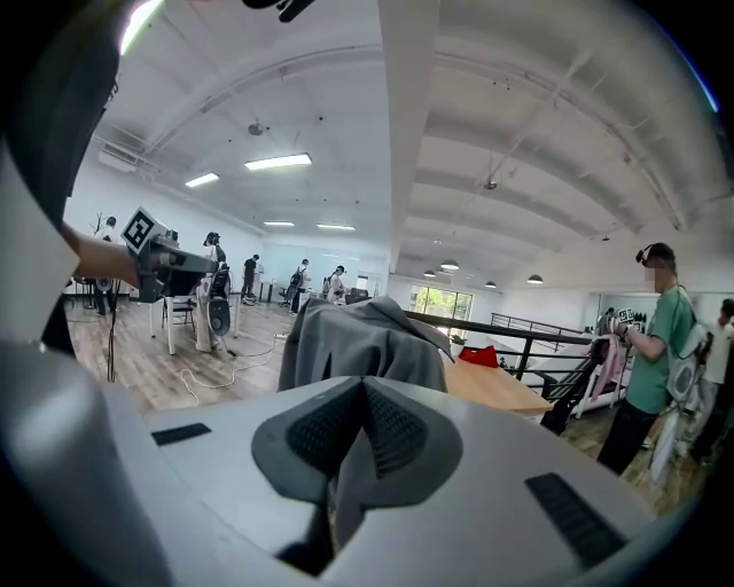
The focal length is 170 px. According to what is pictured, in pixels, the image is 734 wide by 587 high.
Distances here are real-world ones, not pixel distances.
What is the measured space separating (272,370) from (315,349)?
1.980 meters

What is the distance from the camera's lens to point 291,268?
577.1 centimetres

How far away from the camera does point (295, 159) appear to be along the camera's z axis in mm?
2106

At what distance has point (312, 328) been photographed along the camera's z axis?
0.405 metres

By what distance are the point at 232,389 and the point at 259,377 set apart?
35.5 centimetres

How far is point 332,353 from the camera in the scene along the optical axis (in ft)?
1.092

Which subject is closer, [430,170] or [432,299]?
[430,170]

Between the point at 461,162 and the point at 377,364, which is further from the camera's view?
the point at 461,162

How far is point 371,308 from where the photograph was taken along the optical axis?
36.3cm

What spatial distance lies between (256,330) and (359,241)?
13.475 ft

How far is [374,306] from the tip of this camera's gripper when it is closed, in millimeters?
255

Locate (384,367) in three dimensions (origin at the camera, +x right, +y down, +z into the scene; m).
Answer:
(0.029, 0.121, 0.266)

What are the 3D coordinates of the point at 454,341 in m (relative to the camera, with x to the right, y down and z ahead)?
(0.713, 0.395, 1.291)

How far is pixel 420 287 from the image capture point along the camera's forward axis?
19.412ft

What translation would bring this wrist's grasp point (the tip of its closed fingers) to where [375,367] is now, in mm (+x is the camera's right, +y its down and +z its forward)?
(22, 71, 167)

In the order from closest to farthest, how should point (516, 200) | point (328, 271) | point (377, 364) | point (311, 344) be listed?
point (377, 364)
point (311, 344)
point (516, 200)
point (328, 271)

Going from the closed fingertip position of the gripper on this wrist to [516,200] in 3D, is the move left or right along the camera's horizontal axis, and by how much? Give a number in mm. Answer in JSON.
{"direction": "right", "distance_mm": 3455}

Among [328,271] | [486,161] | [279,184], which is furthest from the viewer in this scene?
[328,271]

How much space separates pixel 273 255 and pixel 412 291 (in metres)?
5.169

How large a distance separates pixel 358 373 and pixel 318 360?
5.09 inches

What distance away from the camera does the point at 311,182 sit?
13.199ft

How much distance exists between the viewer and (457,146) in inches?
85.81

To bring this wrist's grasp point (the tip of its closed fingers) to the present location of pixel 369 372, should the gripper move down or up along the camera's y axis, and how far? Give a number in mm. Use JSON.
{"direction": "down", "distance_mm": 81}

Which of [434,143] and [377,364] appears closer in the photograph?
[377,364]

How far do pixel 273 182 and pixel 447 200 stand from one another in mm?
4718

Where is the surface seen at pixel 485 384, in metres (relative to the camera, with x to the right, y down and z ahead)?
(0.664, 0.516, 0.790)

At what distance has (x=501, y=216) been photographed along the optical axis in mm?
3838
